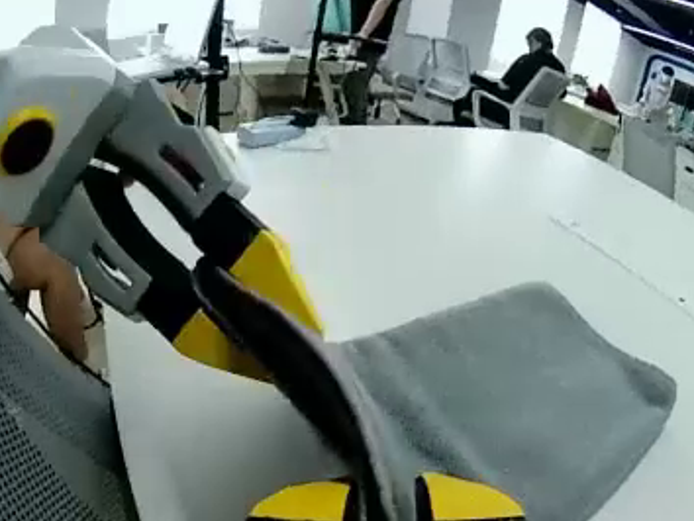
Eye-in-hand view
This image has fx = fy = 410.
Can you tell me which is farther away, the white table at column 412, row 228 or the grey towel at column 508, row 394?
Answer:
The white table
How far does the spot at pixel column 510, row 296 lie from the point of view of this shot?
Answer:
~14.0in
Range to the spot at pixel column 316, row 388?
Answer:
~5.3in
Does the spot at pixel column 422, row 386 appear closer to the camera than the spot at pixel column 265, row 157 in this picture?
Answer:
Yes
